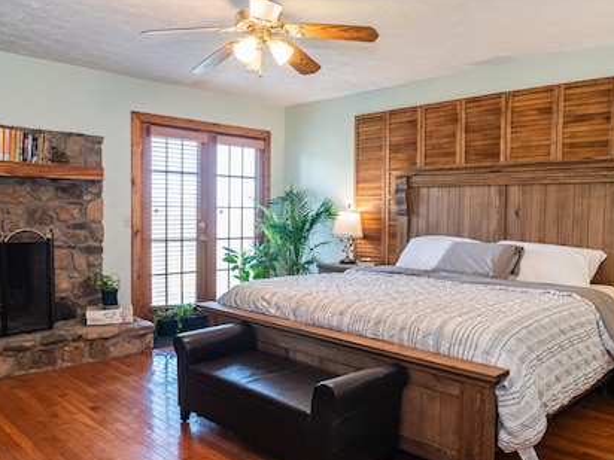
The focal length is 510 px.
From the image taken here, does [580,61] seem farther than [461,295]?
Yes

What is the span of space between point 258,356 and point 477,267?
1.90m

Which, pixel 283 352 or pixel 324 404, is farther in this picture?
pixel 283 352

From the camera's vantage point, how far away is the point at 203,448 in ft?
9.26

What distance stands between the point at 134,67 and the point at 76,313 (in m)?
2.36

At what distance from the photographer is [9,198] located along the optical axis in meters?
4.33

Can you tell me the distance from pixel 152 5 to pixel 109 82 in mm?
1931

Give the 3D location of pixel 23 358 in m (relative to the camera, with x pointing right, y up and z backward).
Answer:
(-2.25, -1.02, -4.00)

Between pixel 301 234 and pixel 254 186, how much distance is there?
1004 mm

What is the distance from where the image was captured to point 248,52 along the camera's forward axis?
118 inches

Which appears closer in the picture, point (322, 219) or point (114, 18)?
point (114, 18)

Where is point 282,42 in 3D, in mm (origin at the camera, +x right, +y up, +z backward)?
(-143, 1079, -2974)

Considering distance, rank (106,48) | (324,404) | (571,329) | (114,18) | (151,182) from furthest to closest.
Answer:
(151,182) → (106,48) → (114,18) → (571,329) → (324,404)

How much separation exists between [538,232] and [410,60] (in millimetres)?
1822

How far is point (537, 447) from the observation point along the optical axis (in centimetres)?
292

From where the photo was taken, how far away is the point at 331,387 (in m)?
2.25

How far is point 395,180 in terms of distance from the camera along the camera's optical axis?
535 cm

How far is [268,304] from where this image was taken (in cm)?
341

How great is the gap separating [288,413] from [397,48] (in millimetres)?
2976

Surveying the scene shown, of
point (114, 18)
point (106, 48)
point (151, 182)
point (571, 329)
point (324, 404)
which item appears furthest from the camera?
point (151, 182)

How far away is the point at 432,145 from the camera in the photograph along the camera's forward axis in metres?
5.08

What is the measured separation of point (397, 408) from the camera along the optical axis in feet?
8.55

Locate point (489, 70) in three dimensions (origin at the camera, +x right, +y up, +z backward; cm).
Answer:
(164, 144, -469)
